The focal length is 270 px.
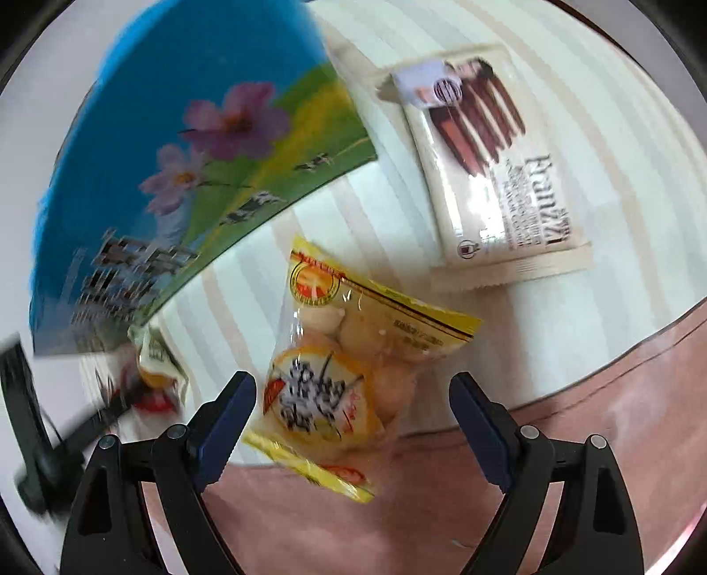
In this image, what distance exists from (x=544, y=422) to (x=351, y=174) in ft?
0.45

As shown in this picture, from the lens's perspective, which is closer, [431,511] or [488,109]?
[488,109]

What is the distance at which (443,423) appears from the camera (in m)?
0.10

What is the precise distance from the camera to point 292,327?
0.385 feet

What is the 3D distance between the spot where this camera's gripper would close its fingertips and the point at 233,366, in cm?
6.8

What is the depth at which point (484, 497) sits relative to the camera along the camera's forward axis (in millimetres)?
99

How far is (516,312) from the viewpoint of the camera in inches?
3.55

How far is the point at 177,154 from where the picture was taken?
0.06m

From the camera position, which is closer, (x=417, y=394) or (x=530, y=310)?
(x=530, y=310)

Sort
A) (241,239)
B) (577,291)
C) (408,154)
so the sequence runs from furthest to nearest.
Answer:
(241,239) > (408,154) > (577,291)

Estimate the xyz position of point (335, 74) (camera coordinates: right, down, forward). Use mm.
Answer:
(-4, -66, 61)

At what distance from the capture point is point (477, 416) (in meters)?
0.08

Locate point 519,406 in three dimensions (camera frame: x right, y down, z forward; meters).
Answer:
(0.070, 0.044, 0.091)

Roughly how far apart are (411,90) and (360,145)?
0.04 m

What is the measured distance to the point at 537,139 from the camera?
7.9cm

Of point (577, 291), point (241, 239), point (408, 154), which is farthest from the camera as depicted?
point (241, 239)

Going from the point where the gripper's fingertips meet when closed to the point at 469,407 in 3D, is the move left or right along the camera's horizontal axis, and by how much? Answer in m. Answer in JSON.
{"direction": "right", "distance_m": 0.040}

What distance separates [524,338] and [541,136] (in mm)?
86

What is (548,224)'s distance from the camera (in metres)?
0.08

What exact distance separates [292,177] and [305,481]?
0.531 feet

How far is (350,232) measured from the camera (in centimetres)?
11.1

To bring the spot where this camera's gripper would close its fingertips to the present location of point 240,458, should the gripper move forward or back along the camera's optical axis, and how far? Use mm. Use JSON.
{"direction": "forward", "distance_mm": 24}

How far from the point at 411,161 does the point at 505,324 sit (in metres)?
0.07

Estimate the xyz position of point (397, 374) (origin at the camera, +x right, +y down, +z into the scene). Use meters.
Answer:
(0.018, 0.030, 0.103)

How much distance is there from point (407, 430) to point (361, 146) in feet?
0.40

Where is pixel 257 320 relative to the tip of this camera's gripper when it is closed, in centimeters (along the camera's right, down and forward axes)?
(-4.7, -2.6, 0.1)
